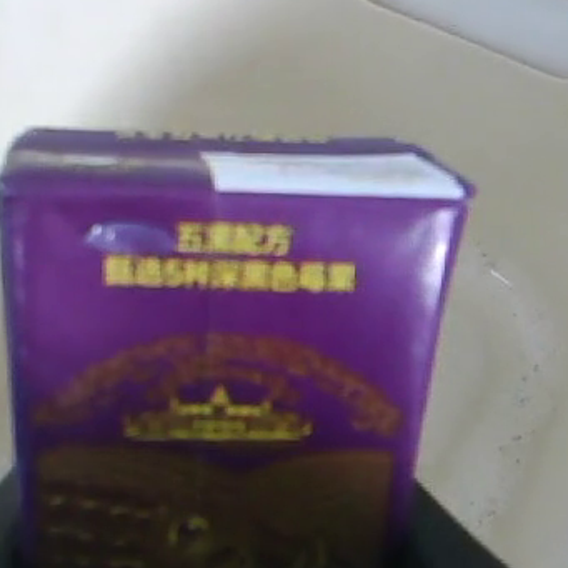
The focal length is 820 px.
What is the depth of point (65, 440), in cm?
8.2
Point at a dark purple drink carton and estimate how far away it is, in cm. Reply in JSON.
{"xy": [225, 302], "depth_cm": 7.8}
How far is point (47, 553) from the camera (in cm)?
8.7
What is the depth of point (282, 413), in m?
0.083
